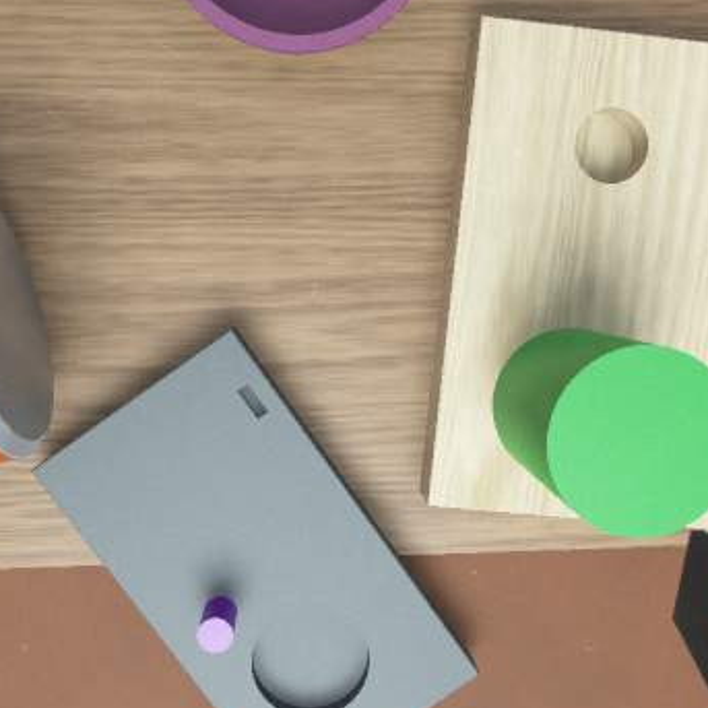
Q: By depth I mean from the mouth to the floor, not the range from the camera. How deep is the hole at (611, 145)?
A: ~14 mm
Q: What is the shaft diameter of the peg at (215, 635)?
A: ~11 mm
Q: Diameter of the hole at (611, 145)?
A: ~24 mm
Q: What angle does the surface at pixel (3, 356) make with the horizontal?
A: ~90°
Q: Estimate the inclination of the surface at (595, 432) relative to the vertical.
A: ~90°
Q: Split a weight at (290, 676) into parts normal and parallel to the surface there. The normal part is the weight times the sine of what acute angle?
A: ~90°
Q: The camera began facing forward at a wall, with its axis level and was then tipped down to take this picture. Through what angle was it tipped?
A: ~84°
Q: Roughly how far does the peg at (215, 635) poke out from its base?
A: ~19 mm
